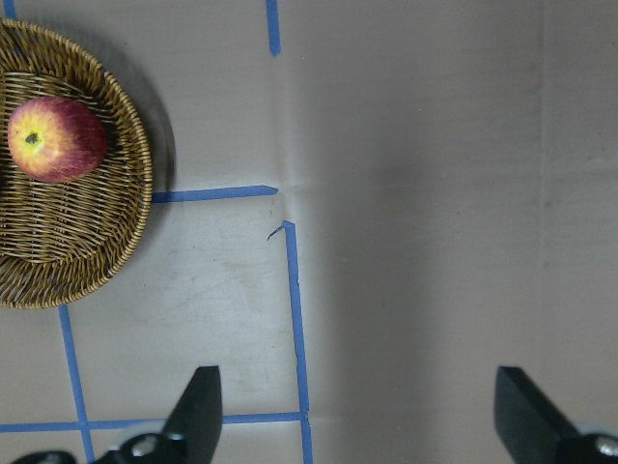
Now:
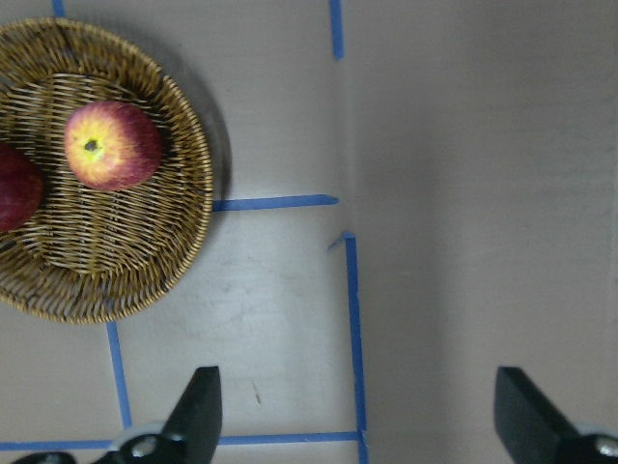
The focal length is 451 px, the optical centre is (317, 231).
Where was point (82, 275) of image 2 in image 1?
[34, 265]
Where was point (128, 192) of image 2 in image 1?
[77, 185]
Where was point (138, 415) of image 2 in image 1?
[90, 398]
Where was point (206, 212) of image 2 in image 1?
[145, 201]
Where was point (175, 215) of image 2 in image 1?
[121, 206]
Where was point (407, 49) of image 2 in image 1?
[338, 47]
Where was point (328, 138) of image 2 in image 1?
[266, 132]
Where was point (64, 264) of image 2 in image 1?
[17, 254]
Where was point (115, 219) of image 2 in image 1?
[65, 211]
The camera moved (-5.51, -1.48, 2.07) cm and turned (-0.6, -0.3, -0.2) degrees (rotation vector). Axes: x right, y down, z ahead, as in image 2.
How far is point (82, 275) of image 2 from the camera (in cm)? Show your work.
In image 1: (34, 265)
Lens distortion: small
Without the rotation = (34, 265) rotated by (0.6, 0.3, 0.2) degrees = (37, 259)
Shift in x = 37 - 82 = -45 px
Pixels from centre = 37 - 317 = -280 px
Depth = (focal length · move right - pixels from centre · move ahead) / shift = (451 · (-5.51) - (-280) · 2.07) / (-45) = (-2485.01 - (-579.6)) / (-45) = -1905.41 / (-45) = 42.3 cm
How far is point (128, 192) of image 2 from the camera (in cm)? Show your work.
In image 1: (77, 185)
Lens distortion: small
Without the rotation = (77, 185) rotated by (0.6, 0.3, 0.2) degrees = (80, 180)
Shift in x = 80 - 128 = -48 px
Pixels from centre = 80 - 317 = -237 px
Depth = (focal length · move right - pixels from centre · move ahead) / shift = (451 · (-5.51) - (-237) · 2.07) / (-48) = (-2485.01 - (-490.59)) / (-48) = -1994.42 / (-48) = 41.6 cm
